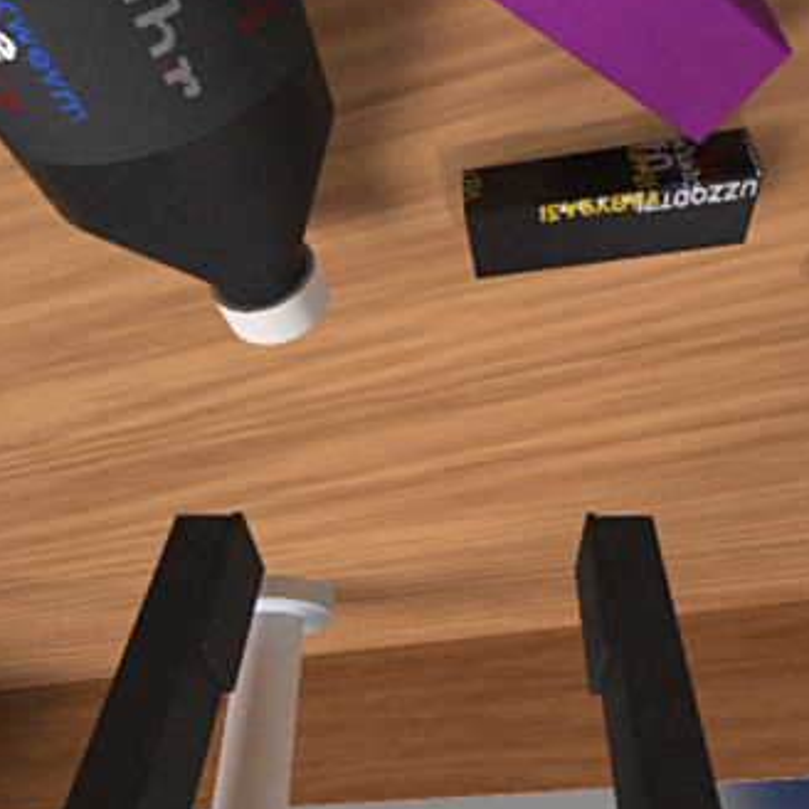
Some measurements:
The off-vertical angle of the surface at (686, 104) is 90°.
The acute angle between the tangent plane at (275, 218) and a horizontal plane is 50°.
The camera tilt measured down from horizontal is 35°.
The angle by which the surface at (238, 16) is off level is 55°.
